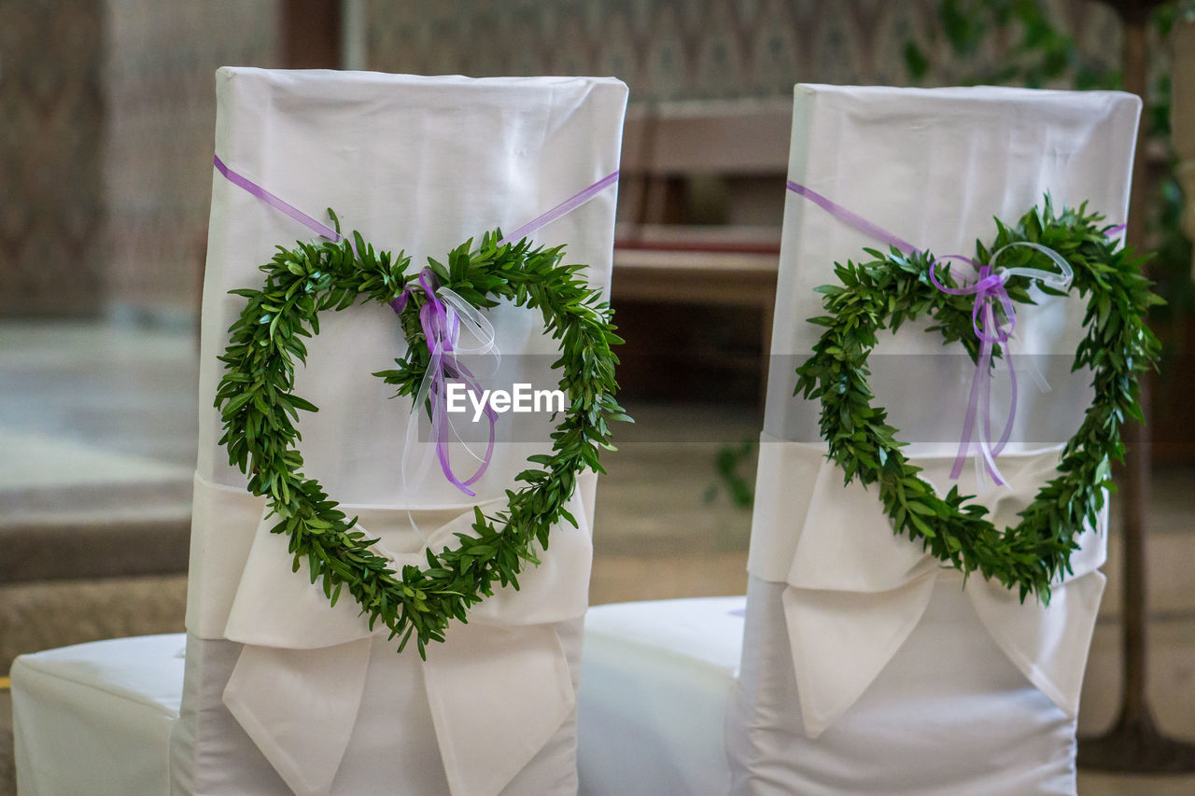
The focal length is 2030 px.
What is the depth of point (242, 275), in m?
2.04
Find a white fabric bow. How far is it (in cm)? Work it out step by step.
Position in the image: (897, 578)
Edges: (751, 549), (1095, 617)
Size in the image = sqrt((1095 - 751)^2 + (617 - 549)^2) = 351 px
Real size ≈ 40.2 cm
Distance from the camera = focal length * real size / size in the image = 2030 * 40.2 / 351 = 232.5 cm
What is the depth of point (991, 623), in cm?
238.5
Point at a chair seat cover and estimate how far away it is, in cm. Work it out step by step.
Position in the image: (833, 544)
Edges: (886, 792), (957, 90)
Size in the image = sqrt((957 - 886)^2 + (792 - 90)^2) = 706 px
Real size ≈ 81.5 cm
Distance from the camera = focal length * real size / size in the image = 2030 * 81.5 / 706 = 234.3 cm
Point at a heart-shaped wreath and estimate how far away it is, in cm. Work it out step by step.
Position in the image: (305, 497)
Edges: (273, 530), (584, 282)
Size in the image = sqrt((584 - 273)^2 + (530 - 282)^2) = 398 px
Real size ≈ 41.1 cm
Distance from the camera = focal length * real size / size in the image = 2030 * 41.1 / 398 = 209.6 cm
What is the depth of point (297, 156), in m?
2.04
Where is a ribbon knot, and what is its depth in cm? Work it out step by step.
Position in the image: (990, 339)
Edges: (980, 480), (1011, 243)
Size in the image = sqrt((1011 - 980)^2 + (480 - 243)^2) = 239 px
Real size ≈ 27.0 cm
Distance from the camera = focal length * real size / size in the image = 2030 * 27.0 / 239 = 229.3 cm
